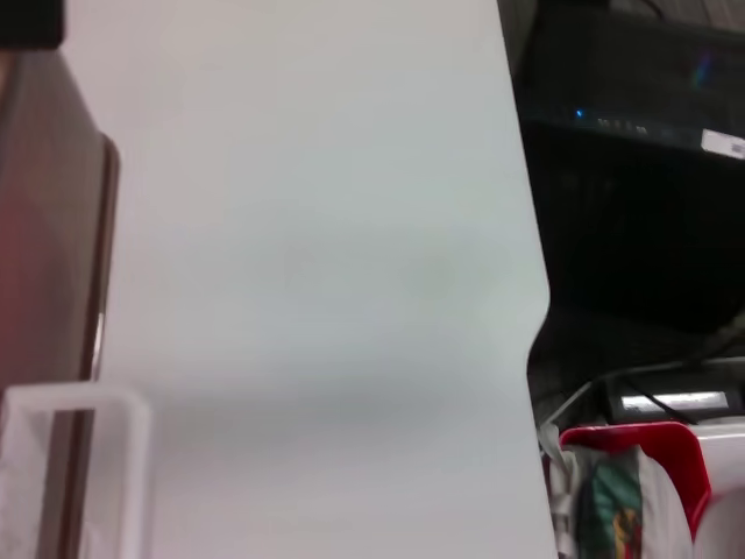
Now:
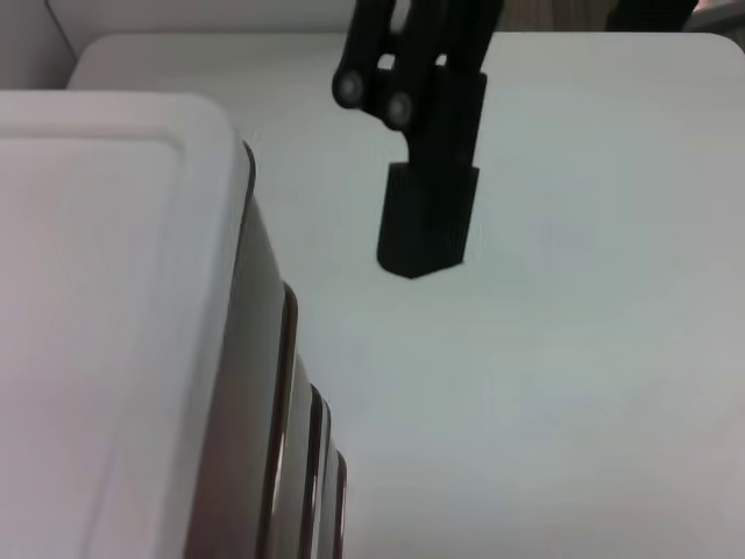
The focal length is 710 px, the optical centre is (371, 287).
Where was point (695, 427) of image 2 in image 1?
[416, 269]
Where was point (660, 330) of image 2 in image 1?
[388, 185]
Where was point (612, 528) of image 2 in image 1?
[339, 367]
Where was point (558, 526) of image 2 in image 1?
[289, 373]
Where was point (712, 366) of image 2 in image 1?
[433, 213]
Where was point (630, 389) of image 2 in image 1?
[359, 242]
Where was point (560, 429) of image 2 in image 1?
[293, 285]
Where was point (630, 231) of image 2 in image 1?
[362, 93]
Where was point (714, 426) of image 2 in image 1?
[432, 266]
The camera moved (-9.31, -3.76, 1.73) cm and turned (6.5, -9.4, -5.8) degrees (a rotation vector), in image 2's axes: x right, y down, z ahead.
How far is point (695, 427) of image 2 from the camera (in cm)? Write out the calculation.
Match in image 1: (416, 269)
Lens distortion: small
Without the rotation = (416, 269) rotated by (-6.5, 9.4, 5.8) degrees = (533, 361)
Disparity in x = 533 − 695 = -162 px
Pixels from centre = 533 − 371 = 162 px
Depth = (focal length × move right − pixels from centre × move ahead) / disparity = (710 × (-9.31) − 162 × 1.73) / (-162) = (-6610.1 − 280.26) / (-162) = -6890.36 / (-162) = 42.5 cm
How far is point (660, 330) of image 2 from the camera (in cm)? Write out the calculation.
Match in image 1: (388, 185)
Lens distortion: small
Without the rotation = (388, 185) rotated by (-6.5, 9.4, 5.8) degrees = (512, 273)
Disparity in x = 512 − 660 = -148 px
Pixels from centre = 512 − 371 = 141 px
Depth = (focal length × move right − pixels from centre × move ahead) / disparity = (710 × (-9.31) − 141 × 1.73) / (-148) = (-6610.1 − 243.93) / (-148) = -6854.03 / (-148) = 46.3 cm
